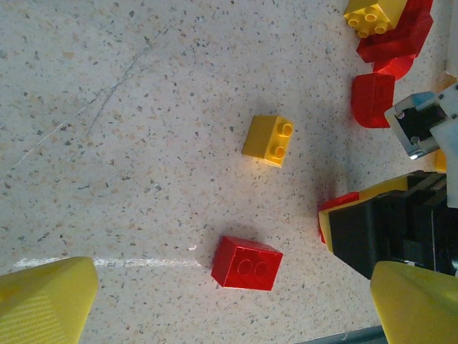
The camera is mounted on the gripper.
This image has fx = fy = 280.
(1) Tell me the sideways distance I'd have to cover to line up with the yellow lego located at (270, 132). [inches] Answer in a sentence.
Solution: To line the gripper up with the yellow lego located at (270, 132), it needs to move 1.0 inches right.
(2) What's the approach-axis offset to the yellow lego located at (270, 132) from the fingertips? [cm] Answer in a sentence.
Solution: Moving straight along its axis, the tool tip reaches the level of the yellow lego located at (270, 132) after 11.5 centimetres.
